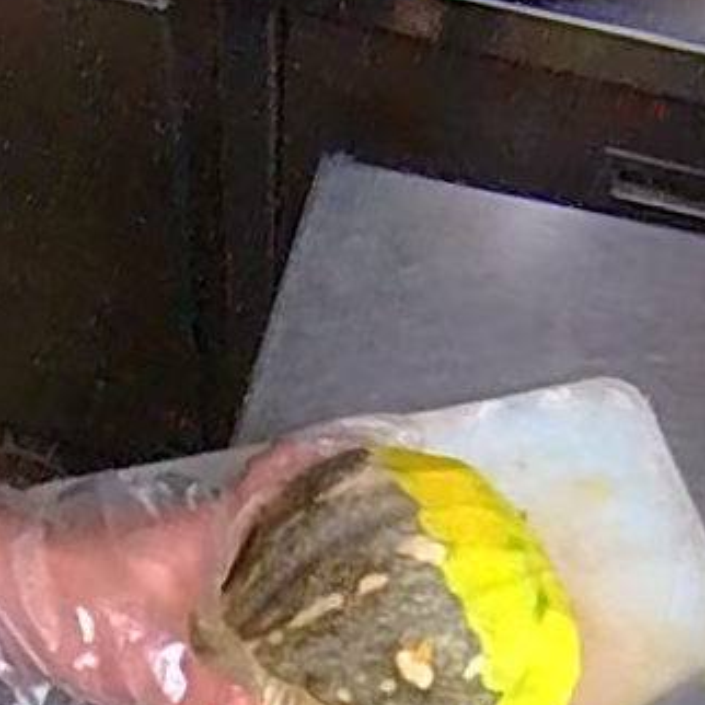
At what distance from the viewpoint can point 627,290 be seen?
0.569 meters

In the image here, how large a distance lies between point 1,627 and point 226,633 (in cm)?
6.5

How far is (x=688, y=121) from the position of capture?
0.694 meters

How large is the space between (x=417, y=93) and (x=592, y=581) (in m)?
0.353

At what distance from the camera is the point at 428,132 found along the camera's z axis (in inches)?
30.57

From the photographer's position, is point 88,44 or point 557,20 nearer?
point 557,20

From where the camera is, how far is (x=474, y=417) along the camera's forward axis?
515mm

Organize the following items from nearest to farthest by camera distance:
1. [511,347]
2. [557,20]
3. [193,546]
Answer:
1. [193,546]
2. [511,347]
3. [557,20]

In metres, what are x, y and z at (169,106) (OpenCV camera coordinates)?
(-0.115, -0.156, 0.790)

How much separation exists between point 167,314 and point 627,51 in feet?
1.317

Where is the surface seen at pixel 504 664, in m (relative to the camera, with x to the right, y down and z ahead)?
(0.041, 0.085, 0.367)

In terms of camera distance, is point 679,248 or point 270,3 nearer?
point 679,248

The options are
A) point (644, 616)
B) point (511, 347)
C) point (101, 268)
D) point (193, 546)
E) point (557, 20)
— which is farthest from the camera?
point (101, 268)

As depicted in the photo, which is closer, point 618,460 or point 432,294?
point 618,460

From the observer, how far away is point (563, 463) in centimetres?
50.6

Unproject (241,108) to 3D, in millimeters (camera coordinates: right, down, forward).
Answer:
(-68, -150, 772)

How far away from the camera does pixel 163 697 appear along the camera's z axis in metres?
0.360

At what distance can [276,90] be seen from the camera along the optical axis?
75.1 centimetres

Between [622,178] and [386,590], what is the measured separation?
454mm

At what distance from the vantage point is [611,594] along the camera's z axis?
483 millimetres

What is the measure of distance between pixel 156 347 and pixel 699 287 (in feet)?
1.539

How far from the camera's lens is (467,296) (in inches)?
22.42

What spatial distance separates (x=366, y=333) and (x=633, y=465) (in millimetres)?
127
